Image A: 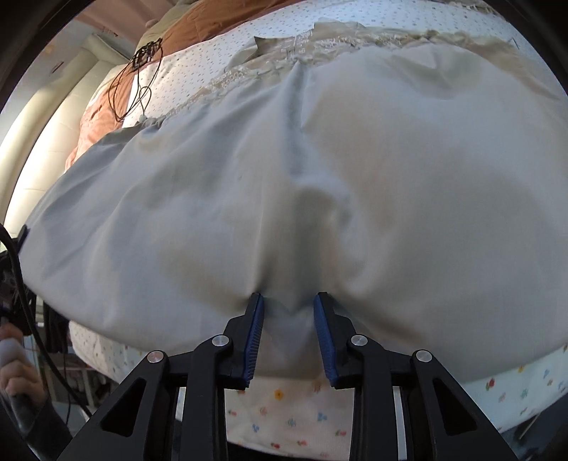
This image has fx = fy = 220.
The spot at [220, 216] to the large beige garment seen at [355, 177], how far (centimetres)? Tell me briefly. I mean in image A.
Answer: Roughly 8.8 centimetres in a straight line.
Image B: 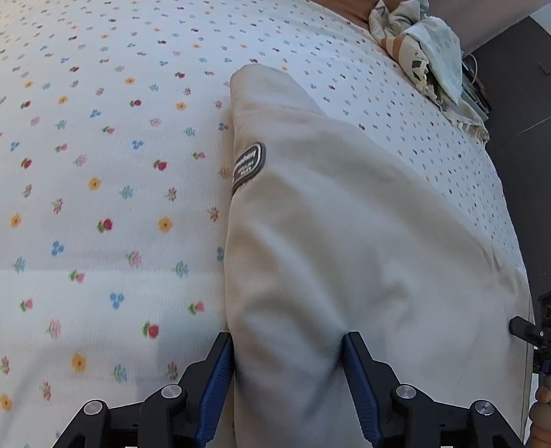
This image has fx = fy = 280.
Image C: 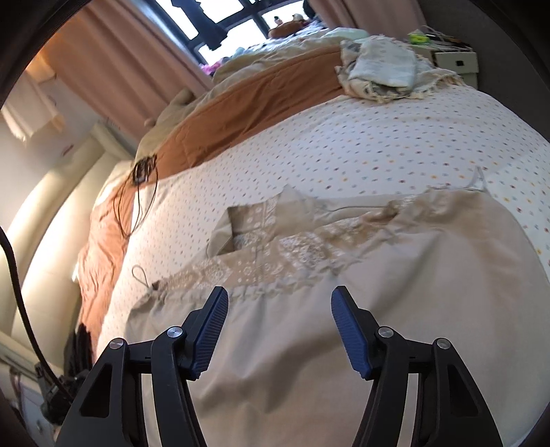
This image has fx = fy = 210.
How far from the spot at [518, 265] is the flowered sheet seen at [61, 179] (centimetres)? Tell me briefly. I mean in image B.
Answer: Straight line: 69.4 centimetres.
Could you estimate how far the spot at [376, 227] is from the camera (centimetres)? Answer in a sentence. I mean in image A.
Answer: I'd say 10.7 centimetres.
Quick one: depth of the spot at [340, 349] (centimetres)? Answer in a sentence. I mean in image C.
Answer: Its depth is about 17.5 centimetres.
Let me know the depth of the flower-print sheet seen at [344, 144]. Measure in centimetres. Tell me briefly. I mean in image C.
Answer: About 35.6 centimetres from the camera.
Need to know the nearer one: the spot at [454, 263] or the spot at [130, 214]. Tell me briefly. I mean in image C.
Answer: The spot at [454, 263], I think.
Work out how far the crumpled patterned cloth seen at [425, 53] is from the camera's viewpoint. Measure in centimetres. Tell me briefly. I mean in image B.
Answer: Maybe 35.8 centimetres.
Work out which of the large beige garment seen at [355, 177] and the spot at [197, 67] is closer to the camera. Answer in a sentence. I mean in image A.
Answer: It looks like the large beige garment seen at [355, 177] is nearer.
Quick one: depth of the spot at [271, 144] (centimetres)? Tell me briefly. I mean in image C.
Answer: About 49.9 centimetres from the camera.
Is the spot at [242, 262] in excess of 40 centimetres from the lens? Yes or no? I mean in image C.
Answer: no
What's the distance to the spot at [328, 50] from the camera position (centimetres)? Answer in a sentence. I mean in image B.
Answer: The depth is 30.9 centimetres.
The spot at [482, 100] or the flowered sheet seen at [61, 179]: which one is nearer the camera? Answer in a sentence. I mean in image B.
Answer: It looks like the flowered sheet seen at [61, 179] is nearer.
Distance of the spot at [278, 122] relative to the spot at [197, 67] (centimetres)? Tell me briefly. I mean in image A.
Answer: Estimated: 44.2 centimetres.
